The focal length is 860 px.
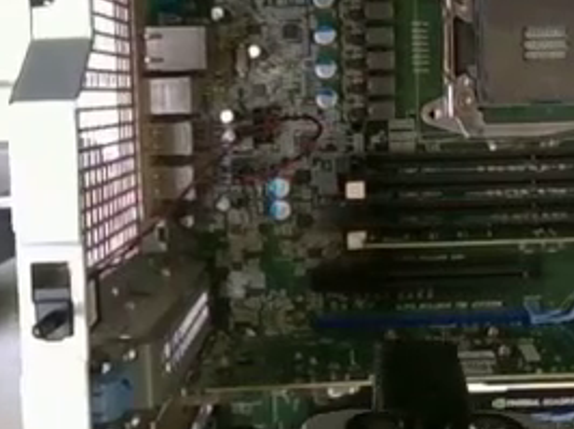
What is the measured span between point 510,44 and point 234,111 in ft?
0.385

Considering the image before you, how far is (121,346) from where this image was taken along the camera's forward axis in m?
0.261

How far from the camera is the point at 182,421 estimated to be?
0.298 meters

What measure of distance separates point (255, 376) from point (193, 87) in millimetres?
112

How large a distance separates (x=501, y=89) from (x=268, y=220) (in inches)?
4.38

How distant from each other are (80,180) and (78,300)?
30 millimetres

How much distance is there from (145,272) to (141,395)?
0.201 ft

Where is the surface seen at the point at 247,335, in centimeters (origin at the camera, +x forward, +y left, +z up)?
(36.5, 1.6, -5.0)

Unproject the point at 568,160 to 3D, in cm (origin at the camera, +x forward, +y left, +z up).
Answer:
(34.6, -11.7, 2.2)

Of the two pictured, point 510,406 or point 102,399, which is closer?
point 102,399

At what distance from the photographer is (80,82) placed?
0.699 feet

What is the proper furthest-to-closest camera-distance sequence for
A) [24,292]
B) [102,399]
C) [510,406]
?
[510,406]
[102,399]
[24,292]

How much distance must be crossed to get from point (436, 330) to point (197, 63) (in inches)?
5.67

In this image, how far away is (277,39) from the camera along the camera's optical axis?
0.349m

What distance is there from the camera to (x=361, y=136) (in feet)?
1.156

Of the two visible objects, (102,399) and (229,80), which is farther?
(229,80)

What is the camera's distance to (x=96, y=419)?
0.738 ft

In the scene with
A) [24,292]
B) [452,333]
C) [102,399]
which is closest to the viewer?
[24,292]

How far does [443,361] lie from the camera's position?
0.525ft

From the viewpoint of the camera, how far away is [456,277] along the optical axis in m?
0.359

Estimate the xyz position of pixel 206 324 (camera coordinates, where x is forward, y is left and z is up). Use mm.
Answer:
(355, 32, -44)

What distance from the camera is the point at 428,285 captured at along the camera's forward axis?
36.0 centimetres

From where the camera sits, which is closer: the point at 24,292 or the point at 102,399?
the point at 24,292
